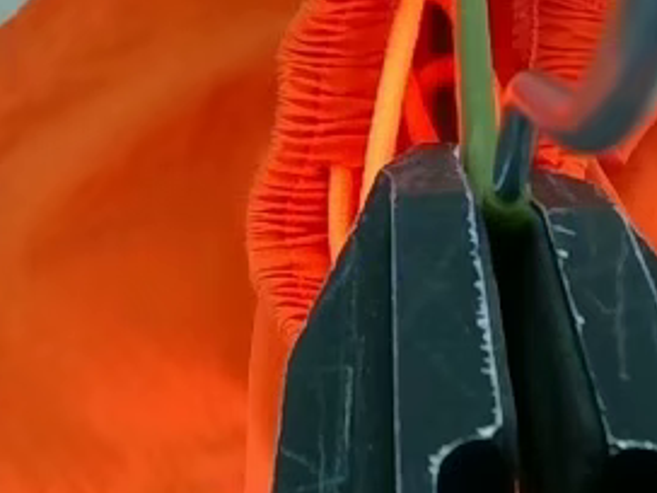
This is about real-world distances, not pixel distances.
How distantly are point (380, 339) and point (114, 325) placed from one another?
179 millimetres

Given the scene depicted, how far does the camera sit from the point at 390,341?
0.065 m

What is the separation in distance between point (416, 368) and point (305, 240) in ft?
0.250

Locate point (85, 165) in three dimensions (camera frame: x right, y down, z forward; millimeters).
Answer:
(-62, -21, 250)

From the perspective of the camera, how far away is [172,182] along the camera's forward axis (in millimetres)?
252

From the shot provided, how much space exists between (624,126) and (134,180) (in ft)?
0.607

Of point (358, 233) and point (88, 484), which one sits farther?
point (88, 484)

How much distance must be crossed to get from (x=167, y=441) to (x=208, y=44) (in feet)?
0.349

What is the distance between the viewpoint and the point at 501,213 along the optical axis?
7.8 cm

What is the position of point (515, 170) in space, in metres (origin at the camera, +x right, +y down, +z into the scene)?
(0.016, -0.006, 0.080)

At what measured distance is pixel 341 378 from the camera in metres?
0.065

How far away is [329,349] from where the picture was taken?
0.220ft

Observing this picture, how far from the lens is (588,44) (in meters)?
0.143

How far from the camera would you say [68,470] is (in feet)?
0.727

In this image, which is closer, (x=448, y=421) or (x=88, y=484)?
(x=448, y=421)

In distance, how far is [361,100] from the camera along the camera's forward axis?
0.427 ft

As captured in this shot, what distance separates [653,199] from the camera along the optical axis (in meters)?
0.233

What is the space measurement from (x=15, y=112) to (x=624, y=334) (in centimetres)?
23.5

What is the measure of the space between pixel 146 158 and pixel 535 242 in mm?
190

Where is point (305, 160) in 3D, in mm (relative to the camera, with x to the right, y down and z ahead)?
(-3, -12, 135)
